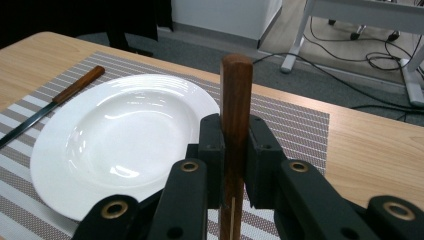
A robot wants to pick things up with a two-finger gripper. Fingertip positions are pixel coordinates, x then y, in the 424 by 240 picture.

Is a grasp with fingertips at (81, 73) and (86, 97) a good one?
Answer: Yes

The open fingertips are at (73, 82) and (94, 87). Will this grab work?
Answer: Yes

